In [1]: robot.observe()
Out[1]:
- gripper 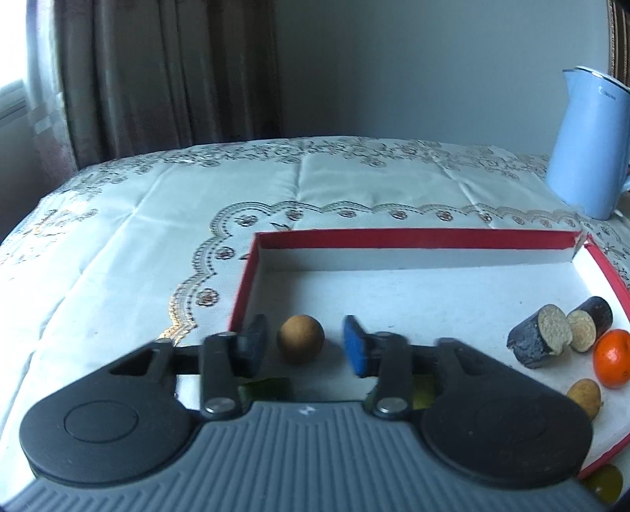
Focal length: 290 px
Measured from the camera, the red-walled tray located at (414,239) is 209 millimetres away.
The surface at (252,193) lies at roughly 331 millimetres from the camera.
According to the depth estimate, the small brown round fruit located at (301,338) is 152 millimetres from the camera.
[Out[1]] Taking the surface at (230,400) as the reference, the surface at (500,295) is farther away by 128 millimetres.
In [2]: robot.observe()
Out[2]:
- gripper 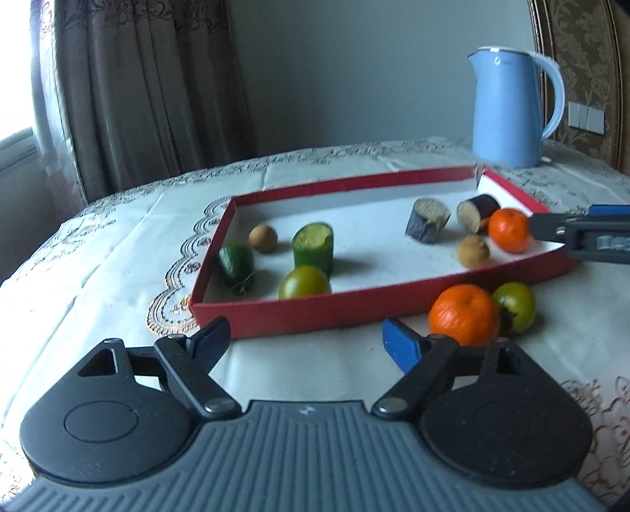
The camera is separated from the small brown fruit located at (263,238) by 266 millimetres.
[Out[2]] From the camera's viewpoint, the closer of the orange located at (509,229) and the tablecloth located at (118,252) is the orange.
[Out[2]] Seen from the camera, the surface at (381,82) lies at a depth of 1010 millimetres.
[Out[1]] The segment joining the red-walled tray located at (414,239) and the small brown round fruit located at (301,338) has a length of 114 millimetres.
